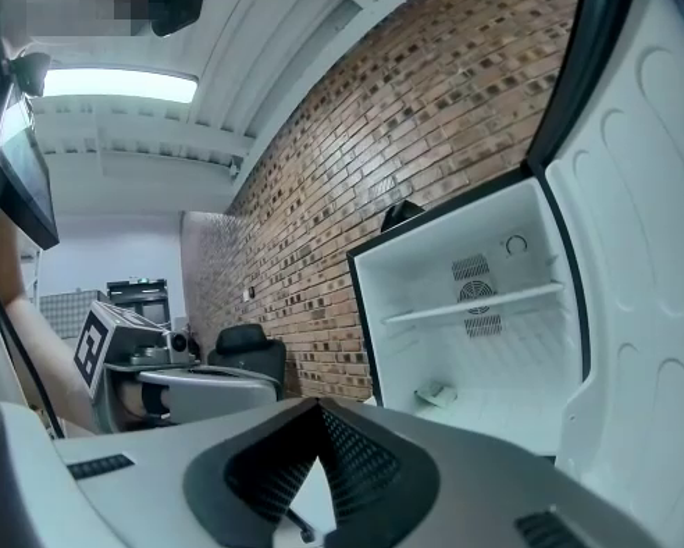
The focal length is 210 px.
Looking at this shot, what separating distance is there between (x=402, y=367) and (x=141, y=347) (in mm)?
522

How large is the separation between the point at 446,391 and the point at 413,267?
36.0cm

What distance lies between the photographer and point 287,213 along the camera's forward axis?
1408 mm

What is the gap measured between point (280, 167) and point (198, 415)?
66.96 inches

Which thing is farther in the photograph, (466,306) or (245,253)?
(245,253)

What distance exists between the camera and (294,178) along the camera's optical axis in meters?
1.357

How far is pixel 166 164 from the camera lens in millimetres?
1695

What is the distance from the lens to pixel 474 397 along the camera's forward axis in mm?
468

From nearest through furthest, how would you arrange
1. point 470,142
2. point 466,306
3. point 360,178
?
point 466,306 → point 470,142 → point 360,178

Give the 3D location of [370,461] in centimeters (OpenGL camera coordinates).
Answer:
(1.3, -7.0, -6.3)

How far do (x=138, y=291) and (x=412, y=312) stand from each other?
4.486m

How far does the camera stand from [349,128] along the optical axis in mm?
1010

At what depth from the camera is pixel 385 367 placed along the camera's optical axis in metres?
0.458

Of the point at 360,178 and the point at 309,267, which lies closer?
the point at 360,178

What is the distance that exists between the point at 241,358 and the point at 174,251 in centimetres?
346.0

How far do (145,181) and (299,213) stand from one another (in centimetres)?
183.6

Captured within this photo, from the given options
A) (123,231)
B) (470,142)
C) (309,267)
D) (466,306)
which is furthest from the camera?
(123,231)

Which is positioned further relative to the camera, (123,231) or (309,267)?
(123,231)

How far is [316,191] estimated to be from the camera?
119.3 cm

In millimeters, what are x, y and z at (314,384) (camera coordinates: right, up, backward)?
(-159, -692, -1201)

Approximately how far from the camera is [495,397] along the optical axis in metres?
0.423

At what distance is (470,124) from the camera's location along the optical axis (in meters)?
0.627

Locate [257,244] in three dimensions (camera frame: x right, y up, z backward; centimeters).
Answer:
(-72.1, 26.8, -172.1)
